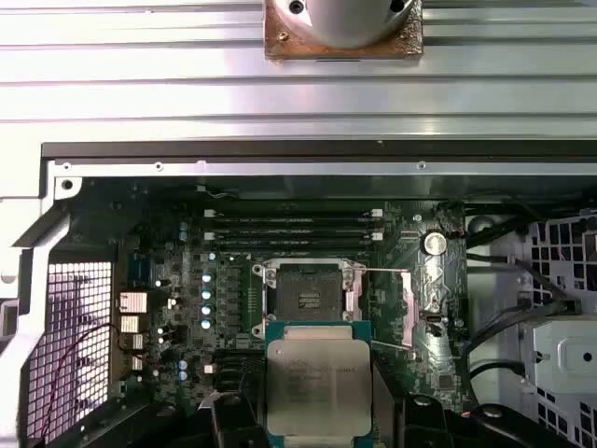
Can you tell how far the spot at [447, 375] is from the camera? Roughly is fine. Don't use digits.
thirty-three centimetres

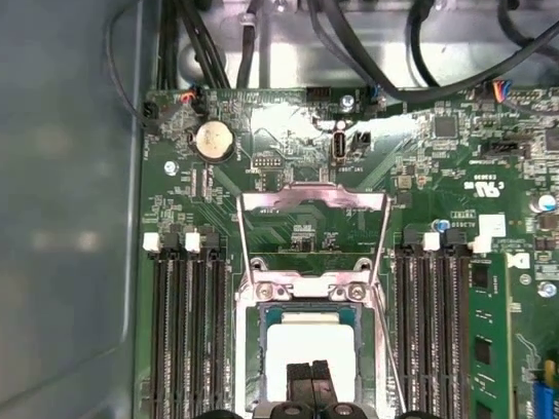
Can you tell how far the spot at [380, 72] is from the camera? Roughly is fine. Don't use digits.
nineteen centimetres

